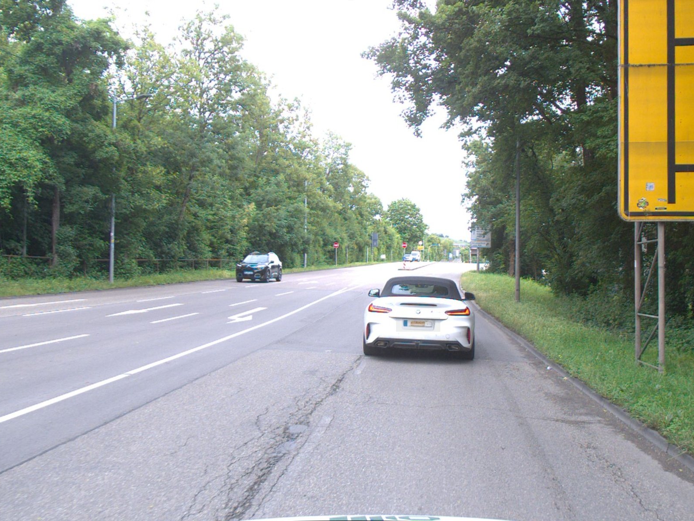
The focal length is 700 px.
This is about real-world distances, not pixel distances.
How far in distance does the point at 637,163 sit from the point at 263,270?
32.3 m

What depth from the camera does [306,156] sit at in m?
66.9

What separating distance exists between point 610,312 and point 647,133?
7.52 metres

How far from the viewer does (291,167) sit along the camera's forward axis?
6617 centimetres

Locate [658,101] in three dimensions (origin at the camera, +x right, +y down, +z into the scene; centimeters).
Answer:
(418, -204, 938)

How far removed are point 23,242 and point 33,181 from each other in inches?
175

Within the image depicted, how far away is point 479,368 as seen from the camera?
1057 cm

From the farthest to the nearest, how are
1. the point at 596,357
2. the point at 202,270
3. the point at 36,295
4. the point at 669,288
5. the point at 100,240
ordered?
the point at 202,270 → the point at 100,240 → the point at 36,295 → the point at 669,288 → the point at 596,357

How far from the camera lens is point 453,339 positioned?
10.6 meters

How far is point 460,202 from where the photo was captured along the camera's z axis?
202 feet

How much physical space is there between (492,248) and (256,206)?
83.8 ft

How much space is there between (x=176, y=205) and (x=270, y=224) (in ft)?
45.9

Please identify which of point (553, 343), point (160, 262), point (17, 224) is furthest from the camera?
point (160, 262)

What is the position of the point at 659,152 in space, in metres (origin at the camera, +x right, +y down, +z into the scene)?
(4.18, -1.38, 9.34)

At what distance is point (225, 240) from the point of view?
46.9 m

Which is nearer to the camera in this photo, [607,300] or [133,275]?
[607,300]

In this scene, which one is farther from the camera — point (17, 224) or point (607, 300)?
point (17, 224)

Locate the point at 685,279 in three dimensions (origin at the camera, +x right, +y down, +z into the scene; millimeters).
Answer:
(6766, 359, 13964)

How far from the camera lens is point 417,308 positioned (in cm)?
1076

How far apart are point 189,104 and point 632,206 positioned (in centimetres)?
3246

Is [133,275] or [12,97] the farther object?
[133,275]

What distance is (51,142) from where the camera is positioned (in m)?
26.2

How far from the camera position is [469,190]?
195 ft
